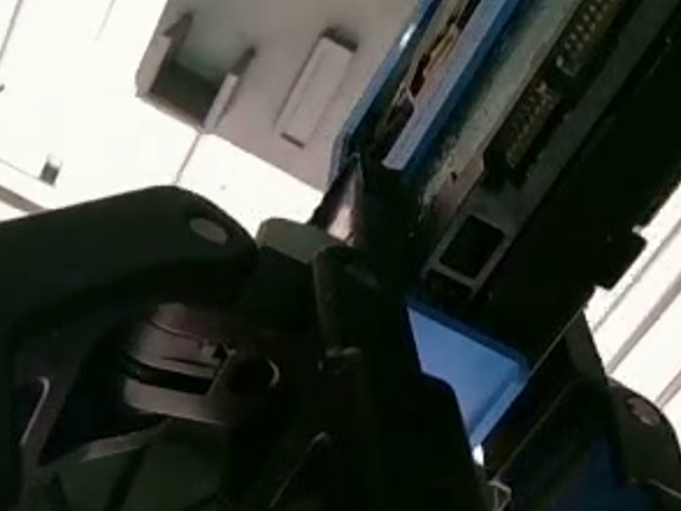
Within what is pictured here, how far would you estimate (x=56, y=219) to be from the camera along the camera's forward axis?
3.91 inches

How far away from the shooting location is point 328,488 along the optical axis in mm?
86

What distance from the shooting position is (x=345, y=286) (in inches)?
4.35

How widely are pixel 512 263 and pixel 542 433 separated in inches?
1.01

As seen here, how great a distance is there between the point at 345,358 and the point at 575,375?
0.153ft

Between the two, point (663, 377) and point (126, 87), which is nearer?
point (126, 87)

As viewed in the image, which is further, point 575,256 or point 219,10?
point 219,10

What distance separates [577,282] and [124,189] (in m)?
0.407

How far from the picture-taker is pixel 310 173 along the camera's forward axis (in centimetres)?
47.3

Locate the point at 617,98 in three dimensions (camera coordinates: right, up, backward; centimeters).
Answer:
(3.4, 1.9, -11.2)

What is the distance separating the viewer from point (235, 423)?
11.0 cm

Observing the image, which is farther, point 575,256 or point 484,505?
point 575,256

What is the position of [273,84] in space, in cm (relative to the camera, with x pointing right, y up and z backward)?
(-3.2, 8.2, -45.5)

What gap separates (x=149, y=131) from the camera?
48.4 centimetres

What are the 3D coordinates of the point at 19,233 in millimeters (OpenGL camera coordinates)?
(-32, 2, -95)

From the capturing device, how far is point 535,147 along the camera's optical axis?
0.119 metres

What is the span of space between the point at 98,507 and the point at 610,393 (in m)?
1.489

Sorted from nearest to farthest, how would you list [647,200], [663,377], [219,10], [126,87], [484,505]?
1. [484,505]
2. [647,200]
3. [219,10]
4. [126,87]
5. [663,377]

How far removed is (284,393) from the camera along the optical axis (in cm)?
11.2

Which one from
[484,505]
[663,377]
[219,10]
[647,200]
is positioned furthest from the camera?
[663,377]

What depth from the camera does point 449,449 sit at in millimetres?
86

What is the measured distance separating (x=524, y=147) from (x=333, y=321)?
0.037 m

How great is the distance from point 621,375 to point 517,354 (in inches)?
16.54
